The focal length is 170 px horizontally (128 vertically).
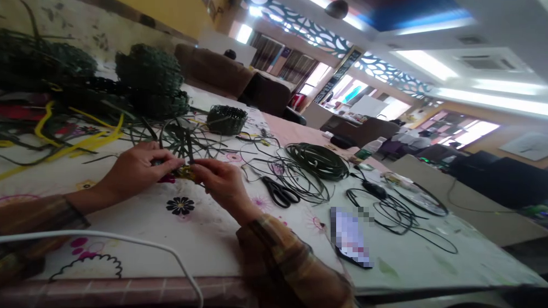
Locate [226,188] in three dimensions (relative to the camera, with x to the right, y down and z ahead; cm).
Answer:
(-7.4, 7.0, 25.3)

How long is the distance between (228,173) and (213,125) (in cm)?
41.9

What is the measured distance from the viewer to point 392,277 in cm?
39.8

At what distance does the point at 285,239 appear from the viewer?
0.824 ft

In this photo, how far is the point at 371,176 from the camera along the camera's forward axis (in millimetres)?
961

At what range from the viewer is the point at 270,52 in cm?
456.3

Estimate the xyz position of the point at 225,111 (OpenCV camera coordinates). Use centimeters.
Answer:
(-19.9, -23.0, 66.9)

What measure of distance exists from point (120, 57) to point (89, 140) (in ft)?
1.00

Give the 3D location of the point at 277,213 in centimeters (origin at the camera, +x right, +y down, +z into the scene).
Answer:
(0.5, 18.4, 40.0)

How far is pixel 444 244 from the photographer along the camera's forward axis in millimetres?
651

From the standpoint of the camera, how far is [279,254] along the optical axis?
0.24 metres

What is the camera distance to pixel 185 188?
0.34m

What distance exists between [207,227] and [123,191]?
15.9 centimetres

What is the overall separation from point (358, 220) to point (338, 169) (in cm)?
31.0

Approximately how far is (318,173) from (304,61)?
5.92 metres

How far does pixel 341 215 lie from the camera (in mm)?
513

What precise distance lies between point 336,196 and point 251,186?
30.9 cm

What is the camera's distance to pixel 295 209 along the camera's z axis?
1.435 ft
